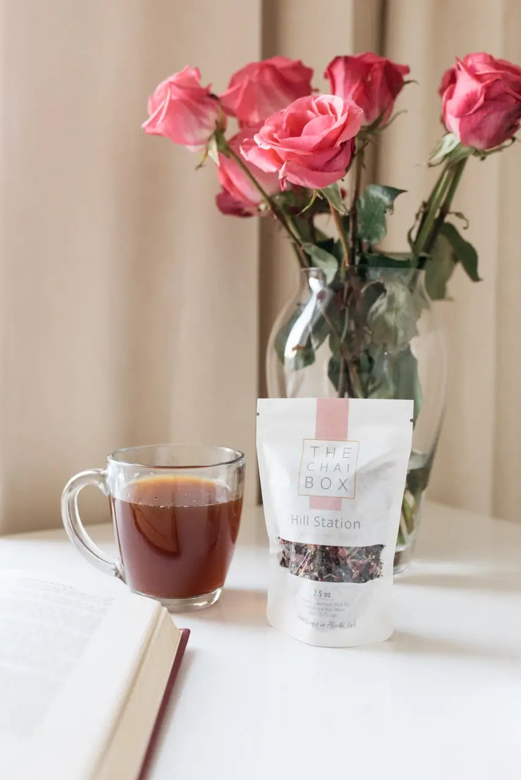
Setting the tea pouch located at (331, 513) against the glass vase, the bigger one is the glass vase.
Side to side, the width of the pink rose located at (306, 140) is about 83 mm.
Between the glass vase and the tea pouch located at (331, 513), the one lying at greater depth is the glass vase.
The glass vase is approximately 143 mm in width.
